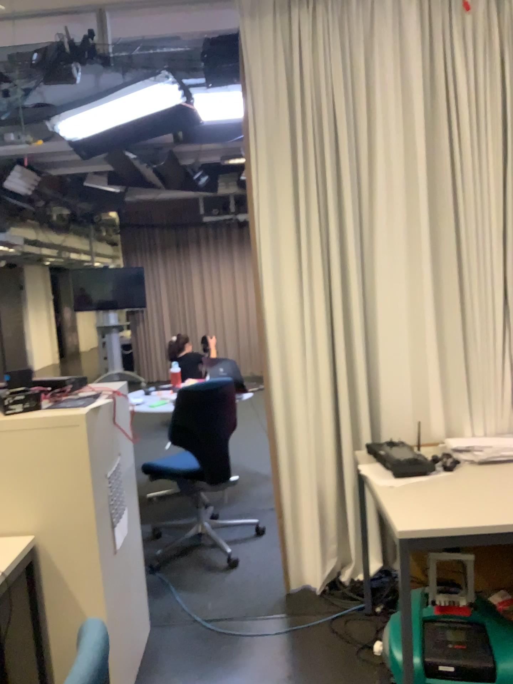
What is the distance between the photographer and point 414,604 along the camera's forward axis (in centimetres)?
184

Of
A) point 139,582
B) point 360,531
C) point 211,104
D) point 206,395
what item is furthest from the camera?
point 211,104

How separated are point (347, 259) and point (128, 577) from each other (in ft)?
5.35

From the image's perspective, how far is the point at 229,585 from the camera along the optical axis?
2824mm

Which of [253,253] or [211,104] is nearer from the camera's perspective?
[253,253]

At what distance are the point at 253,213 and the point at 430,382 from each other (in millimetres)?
1132

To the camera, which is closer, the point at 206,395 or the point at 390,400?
the point at 390,400

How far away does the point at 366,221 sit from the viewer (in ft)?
8.55

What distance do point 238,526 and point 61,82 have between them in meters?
2.61

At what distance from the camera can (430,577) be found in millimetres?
2133

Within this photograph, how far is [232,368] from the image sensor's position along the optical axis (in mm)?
3477

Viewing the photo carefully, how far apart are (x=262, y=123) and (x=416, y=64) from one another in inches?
28.5

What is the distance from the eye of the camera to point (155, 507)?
12.3 ft

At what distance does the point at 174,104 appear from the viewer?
4492mm

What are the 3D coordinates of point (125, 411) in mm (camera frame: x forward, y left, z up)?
(2264, 521, -282)

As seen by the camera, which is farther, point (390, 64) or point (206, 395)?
point (206, 395)

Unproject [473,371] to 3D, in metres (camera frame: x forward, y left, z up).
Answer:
(2.65, -1.00, -0.15)

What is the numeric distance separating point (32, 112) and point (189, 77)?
30.9 inches

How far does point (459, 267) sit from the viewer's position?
8.55 feet

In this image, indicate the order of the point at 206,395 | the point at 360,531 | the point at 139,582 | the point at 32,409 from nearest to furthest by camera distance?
the point at 32,409, the point at 139,582, the point at 360,531, the point at 206,395

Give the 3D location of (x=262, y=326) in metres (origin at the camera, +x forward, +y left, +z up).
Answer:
(2.61, -0.02, 0.06)

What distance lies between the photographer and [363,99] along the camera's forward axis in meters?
2.53

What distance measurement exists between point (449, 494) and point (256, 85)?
72.8 inches
